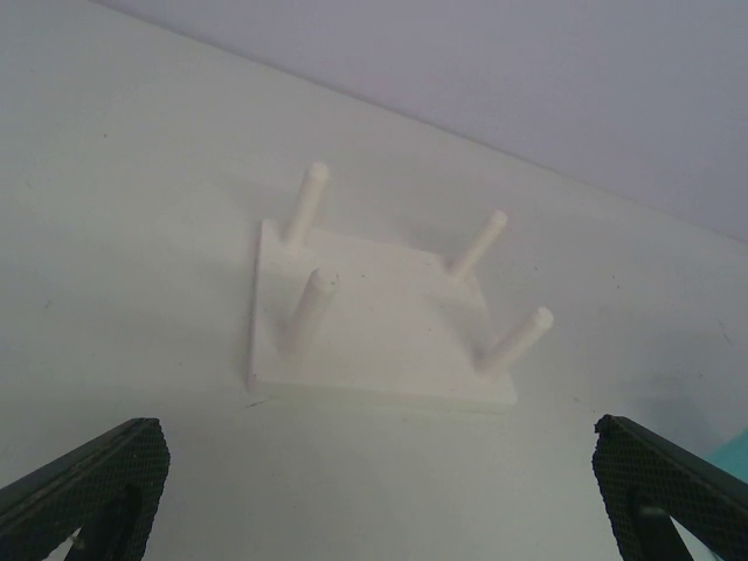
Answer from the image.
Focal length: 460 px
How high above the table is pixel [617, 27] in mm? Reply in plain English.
Relative to the table, the height of pixel [617, 27] is 159 millimeters.
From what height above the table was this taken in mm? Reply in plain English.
The lens's height over the table is 210 millimeters.
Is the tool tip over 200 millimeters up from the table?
no
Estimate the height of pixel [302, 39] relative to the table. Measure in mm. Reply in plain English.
Measured up from the table, pixel [302, 39] is at 35 millimeters.
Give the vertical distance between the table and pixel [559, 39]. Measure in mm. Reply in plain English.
Relative to the table, the height of pixel [559, 39] is 129 millimeters.
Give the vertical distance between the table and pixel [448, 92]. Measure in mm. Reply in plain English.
Pixel [448, 92] is 41 millimeters above the table.
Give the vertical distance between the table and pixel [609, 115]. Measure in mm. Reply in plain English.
Pixel [609, 115] is 84 millimeters above the table.
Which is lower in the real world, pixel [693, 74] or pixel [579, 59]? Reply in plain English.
Of pixel [693, 74] and pixel [579, 59], pixel [579, 59] is lower.
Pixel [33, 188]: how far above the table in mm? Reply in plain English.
Relative to the table, the height of pixel [33, 188] is 0 millimeters.
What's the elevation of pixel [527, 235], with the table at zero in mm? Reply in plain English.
Measured up from the table, pixel [527, 235] is at 0 millimeters.
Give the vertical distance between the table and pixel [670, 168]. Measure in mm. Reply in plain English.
Measured up from the table, pixel [670, 168] is at 58 millimeters.
